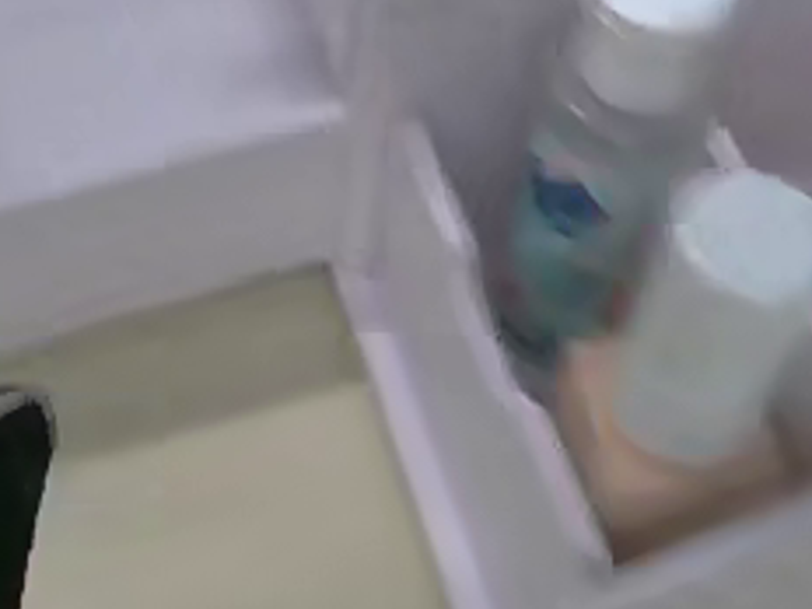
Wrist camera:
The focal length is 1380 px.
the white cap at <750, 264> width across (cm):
2.4
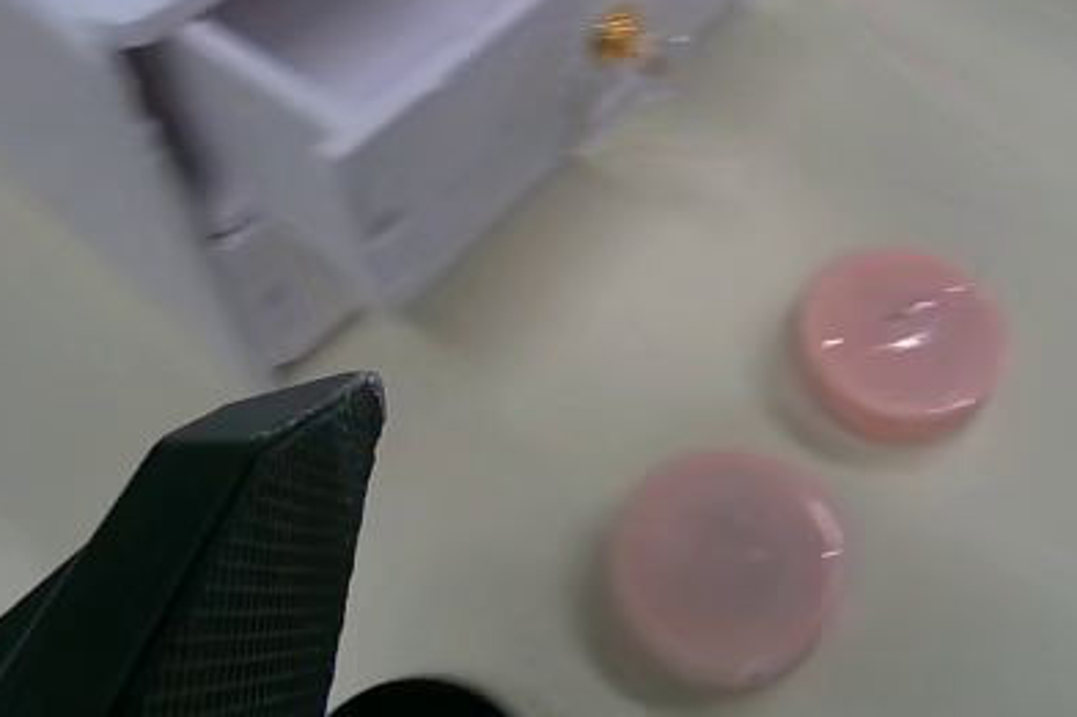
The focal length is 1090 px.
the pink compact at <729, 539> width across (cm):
5.1
